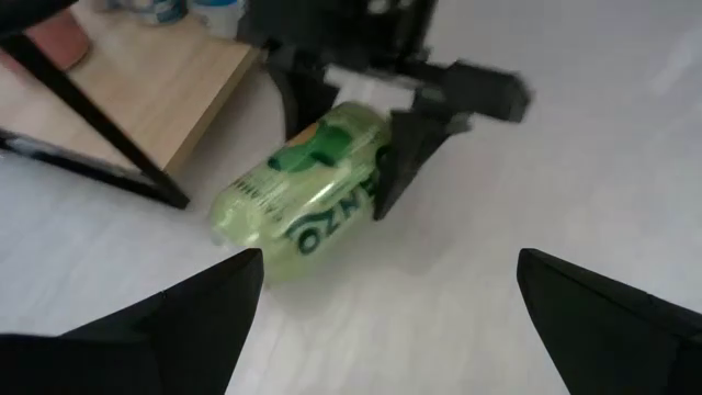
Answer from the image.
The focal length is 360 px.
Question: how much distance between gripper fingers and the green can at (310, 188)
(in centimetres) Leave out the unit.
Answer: 8.8

